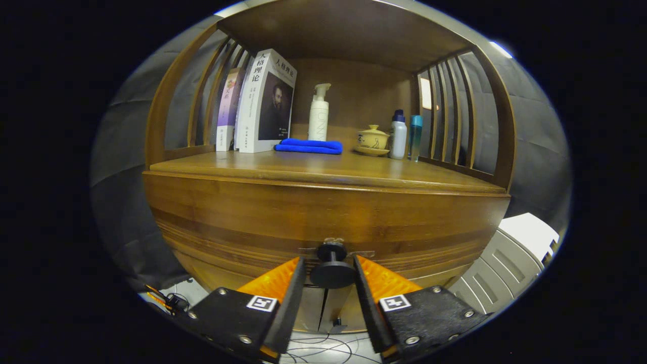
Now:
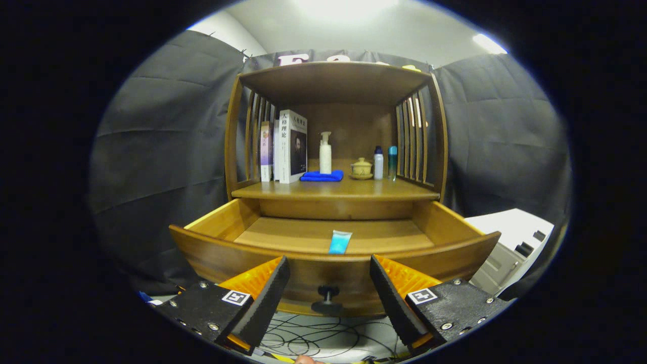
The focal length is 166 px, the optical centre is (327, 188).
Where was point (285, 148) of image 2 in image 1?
[254, 97]
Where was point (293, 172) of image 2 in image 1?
[263, 135]
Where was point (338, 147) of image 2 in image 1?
[338, 114]
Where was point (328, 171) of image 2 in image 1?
[322, 138]
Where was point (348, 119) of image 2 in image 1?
[355, 78]
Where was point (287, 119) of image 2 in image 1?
[266, 59]
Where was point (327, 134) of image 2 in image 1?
[325, 88]
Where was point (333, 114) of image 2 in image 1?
[334, 70]
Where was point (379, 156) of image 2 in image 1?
[400, 125]
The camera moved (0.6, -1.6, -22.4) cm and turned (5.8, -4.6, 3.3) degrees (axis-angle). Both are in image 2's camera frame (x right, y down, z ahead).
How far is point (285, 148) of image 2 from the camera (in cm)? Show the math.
Match in image 1: (254, 97)
Lens distortion: too large to triangulate
Estimated depth: about 48.7 cm
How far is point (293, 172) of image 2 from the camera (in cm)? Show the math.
Match in image 1: (263, 135)
Lens distortion: too large to triangulate
Estimated depth: about 53.7 cm
